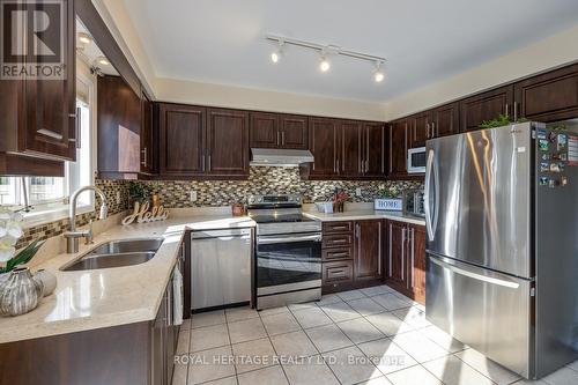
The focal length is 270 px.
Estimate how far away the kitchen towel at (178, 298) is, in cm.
167.1
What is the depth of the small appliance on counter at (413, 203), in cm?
329.3
